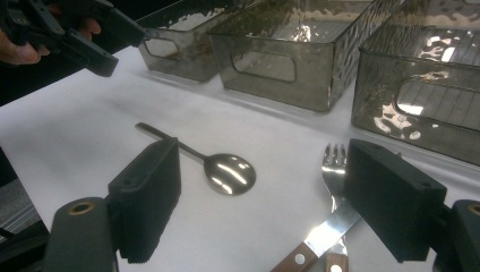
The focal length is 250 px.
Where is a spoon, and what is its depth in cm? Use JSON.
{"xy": [230, 173], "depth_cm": 22.2}
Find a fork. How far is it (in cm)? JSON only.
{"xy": [334, 166], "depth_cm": 19.1}
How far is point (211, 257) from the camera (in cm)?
17.1
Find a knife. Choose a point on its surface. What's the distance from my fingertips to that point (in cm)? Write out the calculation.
Where the fingertips would meet: pixel (259, 150), depth ≈ 11.2 cm
Knife: pixel (325, 235), depth ≈ 15.7 cm
Forward = object depth − fingertip depth = 15.7 − 11.2 = 4.5 cm
Right of the fingertips ≈ 4.6 cm
Down from the fingertips ≈ 5.7 cm
Total distance = √(forward² + right² + down²) = √(4.5² + 4.6² + 5.7²) = 8.6 cm
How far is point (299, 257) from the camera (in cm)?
14.9
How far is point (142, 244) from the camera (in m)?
0.07
